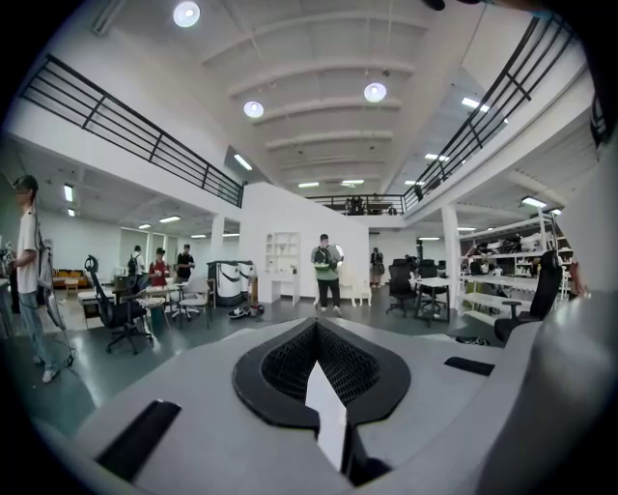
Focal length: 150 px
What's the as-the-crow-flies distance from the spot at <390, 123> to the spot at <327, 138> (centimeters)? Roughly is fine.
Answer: Roughly 248 centimeters in a straight line.
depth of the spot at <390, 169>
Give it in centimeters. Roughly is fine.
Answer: Roughly 560 centimeters.
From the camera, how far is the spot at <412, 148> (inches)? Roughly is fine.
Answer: Around 147 inches.
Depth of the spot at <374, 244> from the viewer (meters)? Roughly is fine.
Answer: That's 5.61 meters.
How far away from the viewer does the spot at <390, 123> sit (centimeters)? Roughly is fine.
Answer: Depth: 406 centimeters.
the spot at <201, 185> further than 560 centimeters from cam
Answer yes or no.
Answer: No
